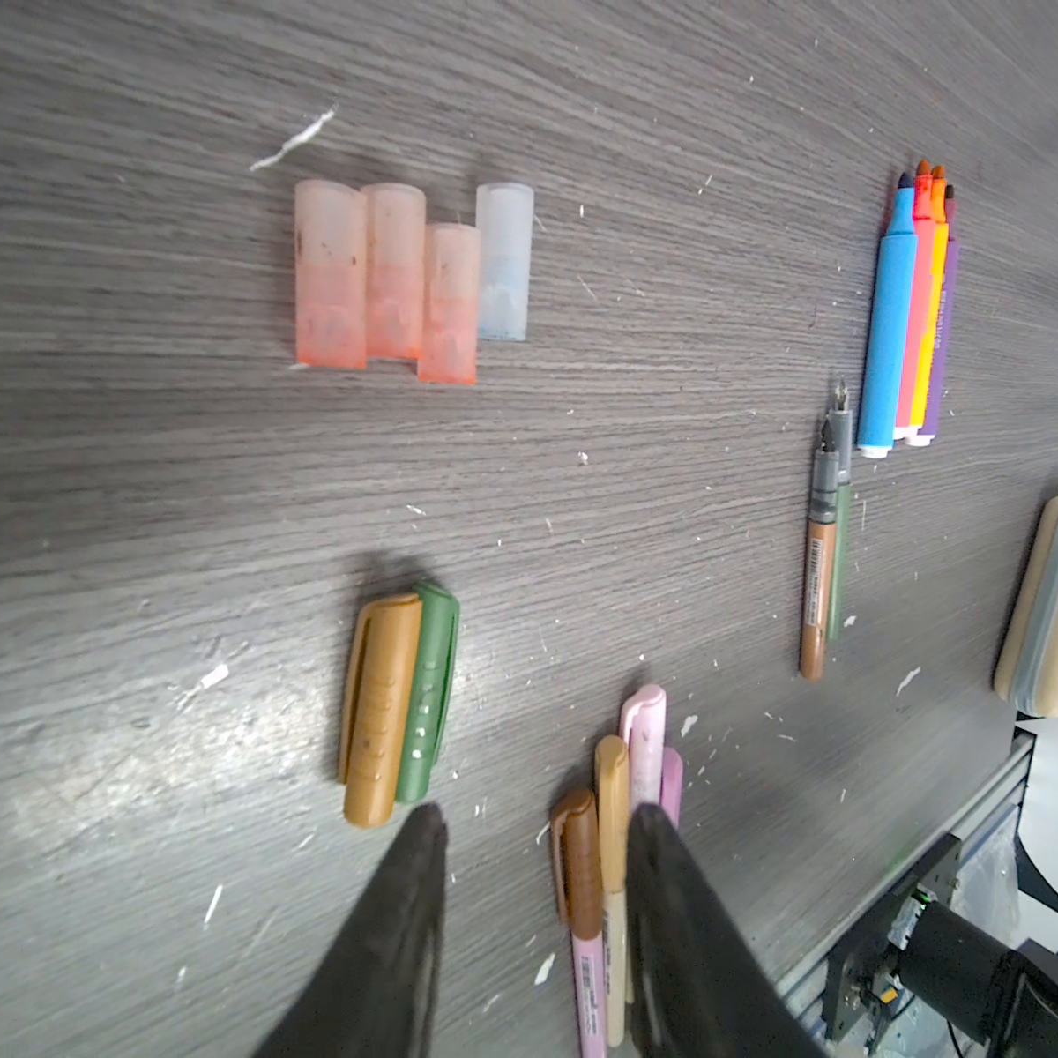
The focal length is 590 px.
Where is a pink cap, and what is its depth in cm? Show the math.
Location: (331, 218)
Endpoints: (295, 273), (365, 273)
Apparent size = 365 − 295 = 70 px
True size ≈ 1.5 cm
Distance from the camera = focal length × true size ÷ apparent size = 590 × 1.5 ÷ 70 = 12.6 cm
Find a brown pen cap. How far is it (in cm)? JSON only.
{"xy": [572, 817], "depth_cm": 21.0}
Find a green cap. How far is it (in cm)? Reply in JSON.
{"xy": [436, 648], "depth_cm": 16.1}
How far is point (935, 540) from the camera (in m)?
0.39
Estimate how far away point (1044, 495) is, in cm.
51.4
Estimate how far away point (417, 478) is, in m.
0.16
